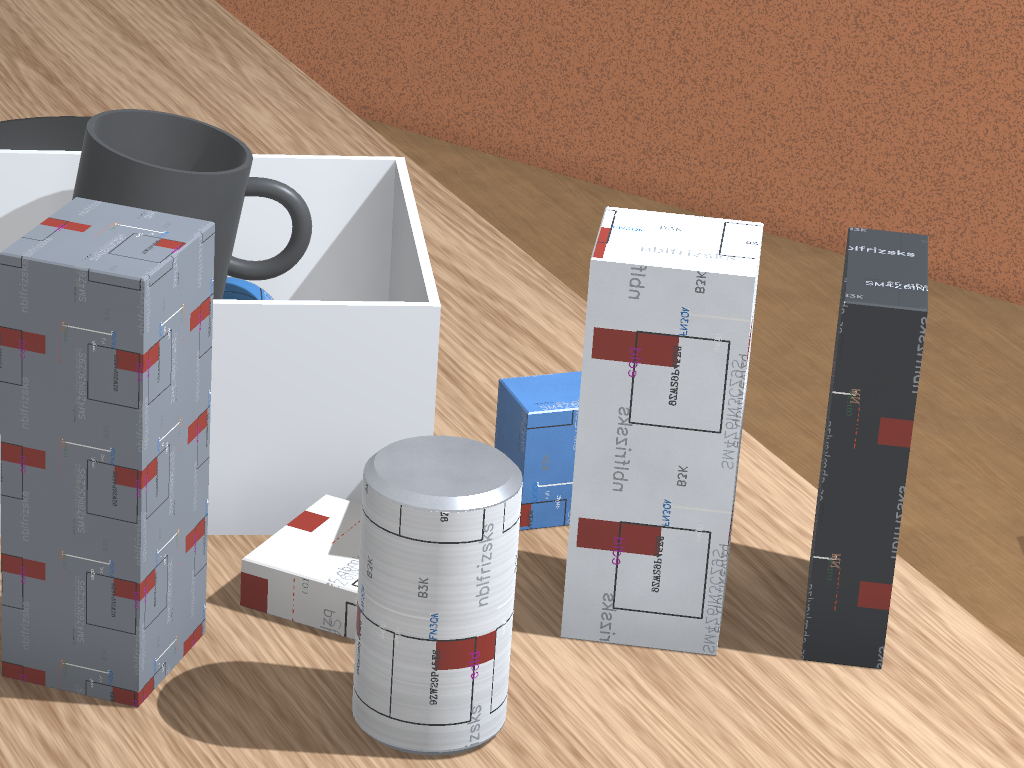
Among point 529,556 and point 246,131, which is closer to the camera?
point 529,556

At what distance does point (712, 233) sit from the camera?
1.343m

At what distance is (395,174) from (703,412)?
32.6 cm

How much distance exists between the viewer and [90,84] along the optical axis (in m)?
2.037

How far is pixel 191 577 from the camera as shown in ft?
4.387

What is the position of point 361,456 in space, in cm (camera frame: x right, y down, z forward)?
(-7.2, 3.4, 144.7)

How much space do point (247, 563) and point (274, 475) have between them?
7.5 centimetres

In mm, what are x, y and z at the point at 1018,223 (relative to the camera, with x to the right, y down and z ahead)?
(664, -210, 3991)

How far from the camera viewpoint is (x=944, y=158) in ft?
13.194

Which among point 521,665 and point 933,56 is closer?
point 521,665

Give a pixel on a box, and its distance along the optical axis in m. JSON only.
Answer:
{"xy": [866, 446], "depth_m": 1.333}

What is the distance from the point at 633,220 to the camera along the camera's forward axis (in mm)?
1351

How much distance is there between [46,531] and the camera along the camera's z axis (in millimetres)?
1285

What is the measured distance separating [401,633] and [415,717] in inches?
1.54

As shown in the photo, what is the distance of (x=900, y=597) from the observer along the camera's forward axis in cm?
144.1

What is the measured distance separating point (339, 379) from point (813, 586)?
244mm

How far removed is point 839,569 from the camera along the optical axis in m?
1.358

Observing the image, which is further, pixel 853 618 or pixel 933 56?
pixel 933 56
